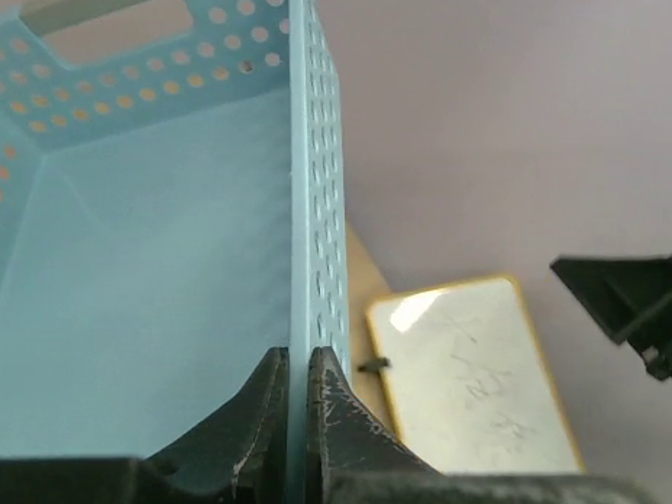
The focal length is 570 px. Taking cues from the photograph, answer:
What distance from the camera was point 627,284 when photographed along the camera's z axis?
1.240 ft

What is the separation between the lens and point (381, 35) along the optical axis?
2.534 feet

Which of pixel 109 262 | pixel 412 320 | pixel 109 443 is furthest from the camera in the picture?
pixel 412 320

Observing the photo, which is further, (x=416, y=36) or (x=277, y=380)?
(x=416, y=36)

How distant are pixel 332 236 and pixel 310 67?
57 millimetres

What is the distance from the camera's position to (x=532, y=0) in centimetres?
65.4

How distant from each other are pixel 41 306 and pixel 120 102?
110 millimetres

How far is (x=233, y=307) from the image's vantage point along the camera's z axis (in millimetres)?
233

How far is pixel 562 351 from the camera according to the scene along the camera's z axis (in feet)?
2.51

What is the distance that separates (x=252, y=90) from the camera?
11.18 inches

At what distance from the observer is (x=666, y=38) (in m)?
0.59

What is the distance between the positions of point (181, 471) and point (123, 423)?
0.561ft

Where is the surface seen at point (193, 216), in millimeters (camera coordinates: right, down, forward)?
(-67, -17, 264)

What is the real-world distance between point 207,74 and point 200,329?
0.13 m

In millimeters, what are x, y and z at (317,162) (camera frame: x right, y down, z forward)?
(-6, -28, 181)

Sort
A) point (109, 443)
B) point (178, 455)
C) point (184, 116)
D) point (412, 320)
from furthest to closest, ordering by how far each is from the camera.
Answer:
point (412, 320) → point (184, 116) → point (109, 443) → point (178, 455)

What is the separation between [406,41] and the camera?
0.76 m

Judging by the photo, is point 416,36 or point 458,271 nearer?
point 416,36

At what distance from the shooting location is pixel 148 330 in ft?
0.79

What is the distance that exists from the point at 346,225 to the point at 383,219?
0.194ft

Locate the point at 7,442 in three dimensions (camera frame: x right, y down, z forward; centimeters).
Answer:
(-14.0, 8.1, 23.6)

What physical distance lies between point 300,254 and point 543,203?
636mm

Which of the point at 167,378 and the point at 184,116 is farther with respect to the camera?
the point at 184,116
